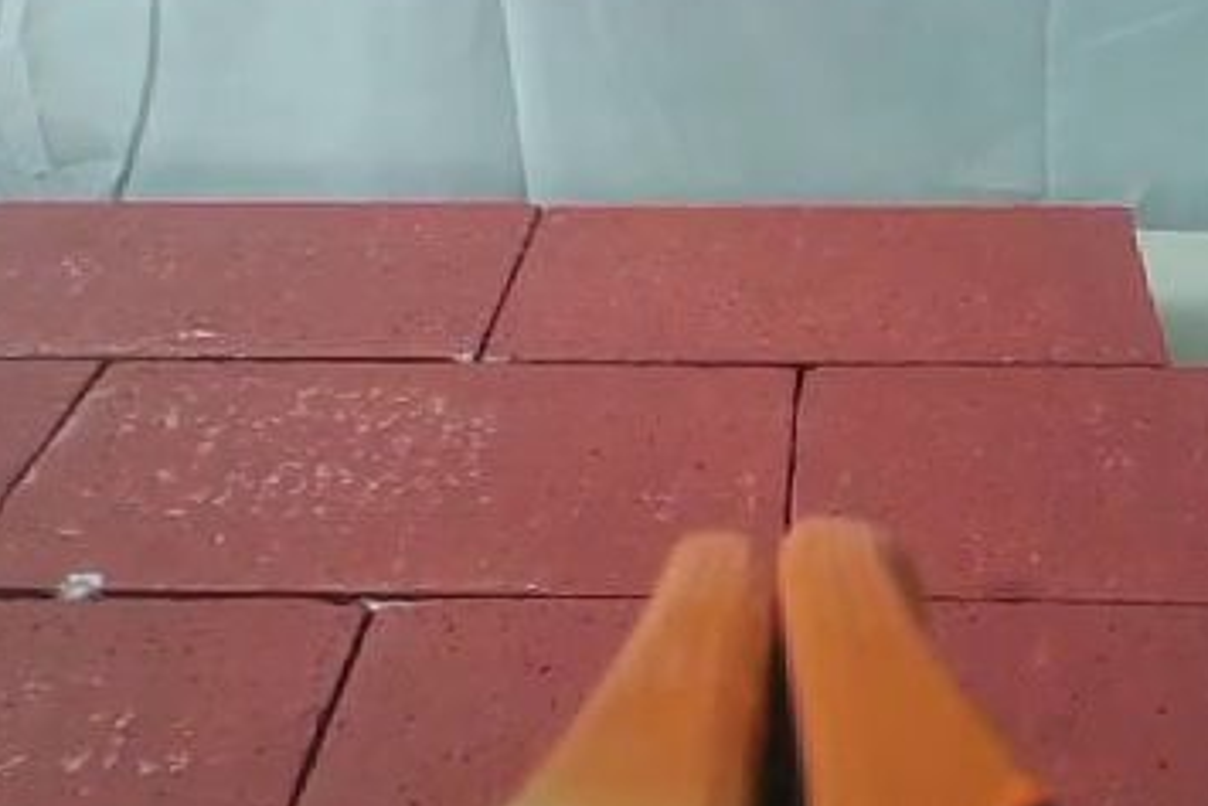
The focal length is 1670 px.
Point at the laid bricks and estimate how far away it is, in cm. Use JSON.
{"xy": [389, 467], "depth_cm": 52.9}
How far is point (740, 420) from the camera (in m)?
0.549
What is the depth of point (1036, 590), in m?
0.471
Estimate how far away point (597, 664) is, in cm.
44.9
